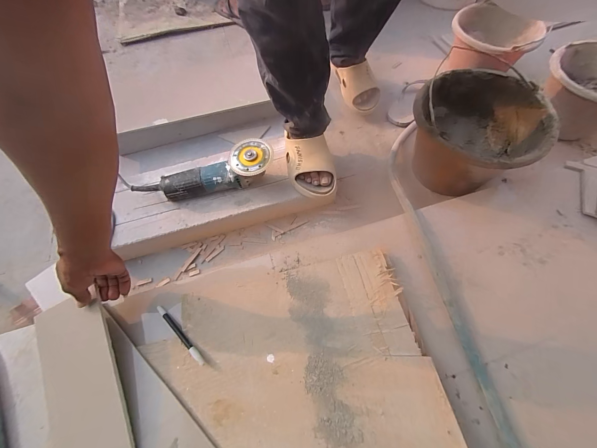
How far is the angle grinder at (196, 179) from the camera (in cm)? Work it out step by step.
Edges: (130, 190), (273, 150)
Real size parallel to the image plane ~ 34.7 cm
Size in pixels = sqrt((273 - 130)**2 + (190 - 150)**2) = 148 px
Focal length ~ 260 px
Depth = focal length * real size / size in pixels = 260 * 34.7 / 148 = 61.0 cm
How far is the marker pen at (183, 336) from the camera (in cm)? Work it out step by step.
Edges: (159, 305), (203, 364)
Real size parallel to the image plane ~ 13.0 cm
Size in pixels = sqrt((203 - 159)**2 + (364 - 305)**2) = 74 px
Depth = focal length * real size / size in pixels = 260 * 13.0 / 74 = 45.7 cm
